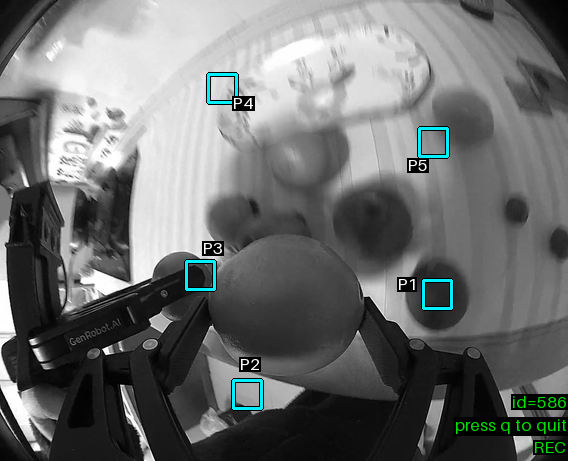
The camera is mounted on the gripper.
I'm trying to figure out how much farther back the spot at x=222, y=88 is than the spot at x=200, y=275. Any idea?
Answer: 159 mm
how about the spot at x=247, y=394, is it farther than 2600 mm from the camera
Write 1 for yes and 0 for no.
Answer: 0
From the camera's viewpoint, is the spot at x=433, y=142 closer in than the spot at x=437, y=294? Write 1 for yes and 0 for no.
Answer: 0
